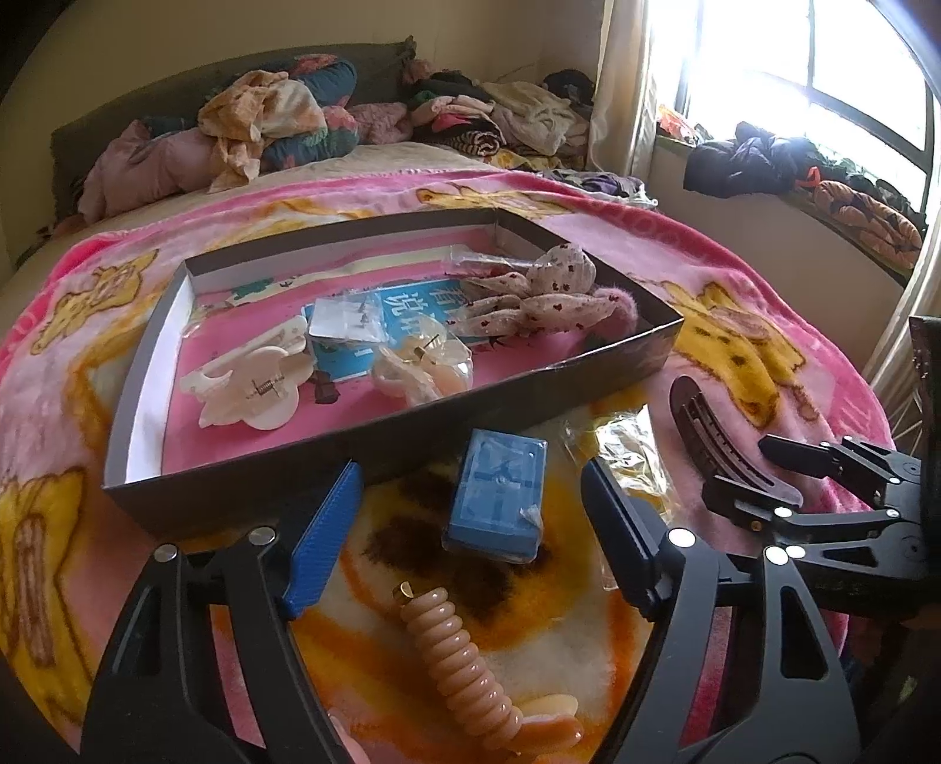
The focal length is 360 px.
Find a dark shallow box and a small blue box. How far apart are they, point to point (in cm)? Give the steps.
Dark shallow box: pixel (618, 368), depth: about 17.5 cm
Small blue box: pixel (497, 500), depth: about 11.1 cm
Difference across the image: about 8.0 cm
Depth difference = 17.5 - 11.1 = 6.4 cm
Straight-line distance = sqrt(difference across the image^2 + depth difference^2) = sqrt(8.0^2 + 6.4^2) = 10.2 cm
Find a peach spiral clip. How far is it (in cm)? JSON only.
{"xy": [465, 659], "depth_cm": 8.1}
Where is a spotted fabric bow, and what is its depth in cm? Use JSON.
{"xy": [539, 297], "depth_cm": 19.7}
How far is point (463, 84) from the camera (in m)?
1.40
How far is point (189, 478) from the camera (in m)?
0.09
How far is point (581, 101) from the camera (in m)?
1.52
